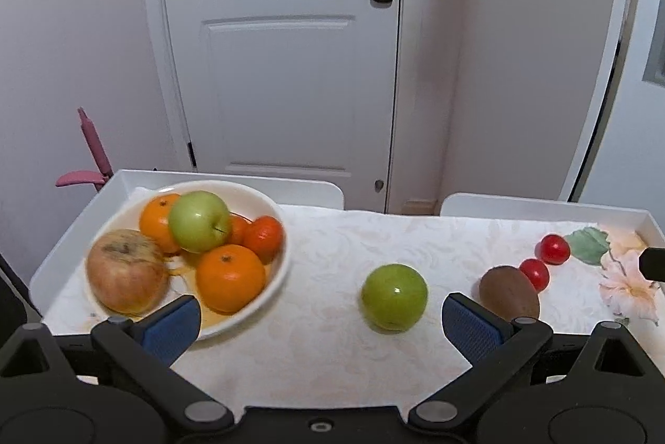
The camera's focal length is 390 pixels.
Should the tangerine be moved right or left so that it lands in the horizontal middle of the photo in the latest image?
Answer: right
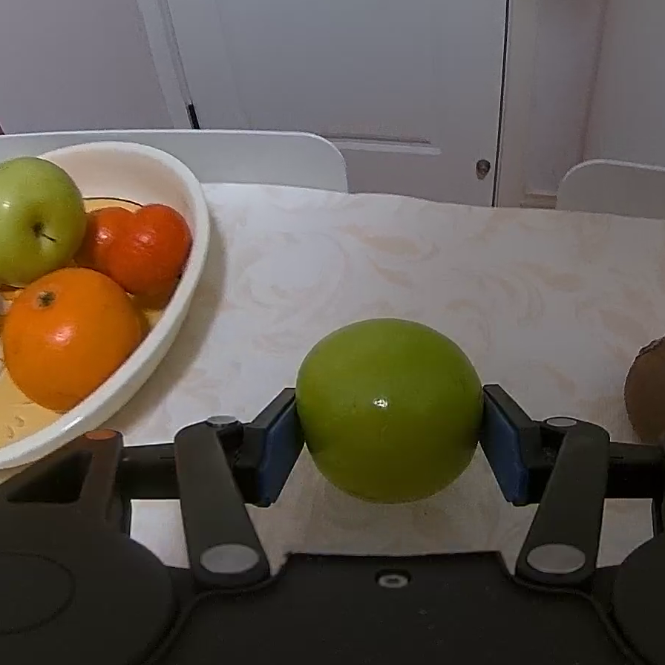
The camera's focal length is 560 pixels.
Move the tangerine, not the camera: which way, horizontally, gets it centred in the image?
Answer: right
